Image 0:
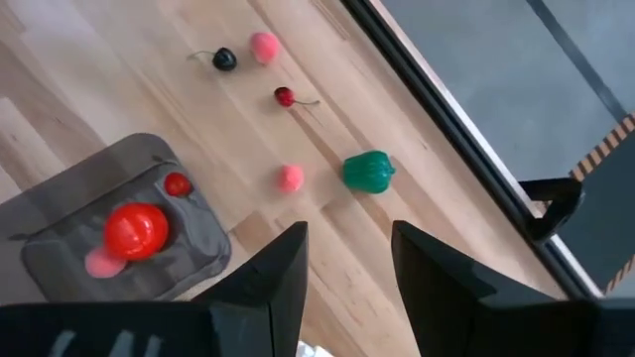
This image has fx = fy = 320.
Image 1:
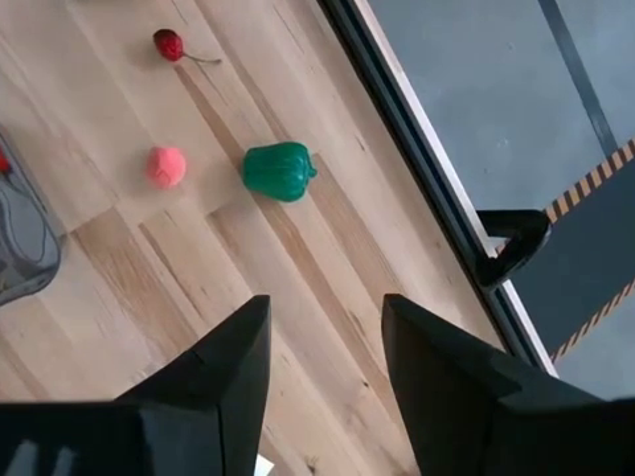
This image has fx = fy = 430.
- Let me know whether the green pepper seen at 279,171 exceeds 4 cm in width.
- Yes
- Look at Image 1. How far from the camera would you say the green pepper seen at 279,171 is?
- 32.9 cm
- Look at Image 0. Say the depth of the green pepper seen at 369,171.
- 34.6 cm
